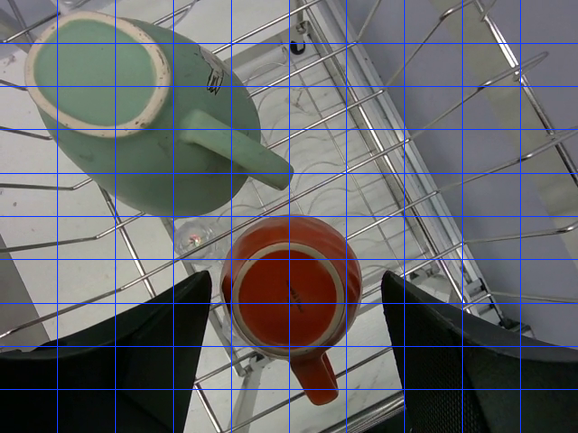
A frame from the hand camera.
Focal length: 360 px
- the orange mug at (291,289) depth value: 5 inches
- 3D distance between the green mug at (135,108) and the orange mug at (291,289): 3 inches
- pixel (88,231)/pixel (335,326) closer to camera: pixel (335,326)
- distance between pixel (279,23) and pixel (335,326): 21 inches
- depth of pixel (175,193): 6 inches
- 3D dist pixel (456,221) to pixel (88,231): 22 inches
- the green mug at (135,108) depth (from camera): 5 inches
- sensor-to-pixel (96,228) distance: 20 inches
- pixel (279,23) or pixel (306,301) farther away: pixel (279,23)
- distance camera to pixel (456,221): 21 inches
